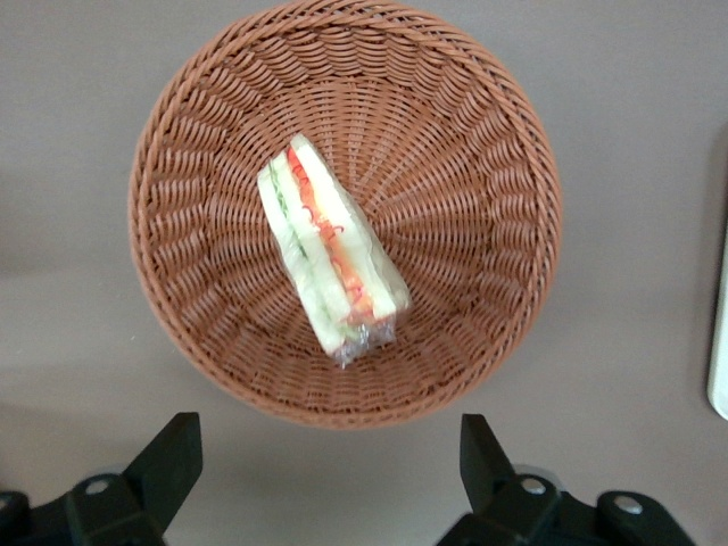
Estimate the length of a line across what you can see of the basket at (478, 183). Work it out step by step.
Actual size ≈ 28.9 cm
Opposite edges: (129, 214), (561, 214)
Apparent size = 561 - 129 = 432 px
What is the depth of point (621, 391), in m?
0.39
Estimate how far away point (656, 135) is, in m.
0.33
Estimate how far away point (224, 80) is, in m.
0.29
